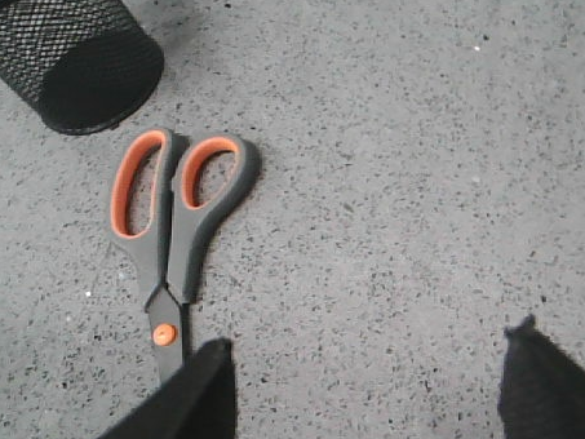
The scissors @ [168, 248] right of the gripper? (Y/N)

N

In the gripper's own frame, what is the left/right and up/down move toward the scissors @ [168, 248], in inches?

3.8 in left, 2.2 in down

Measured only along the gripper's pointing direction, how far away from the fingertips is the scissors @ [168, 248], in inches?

7.3 in

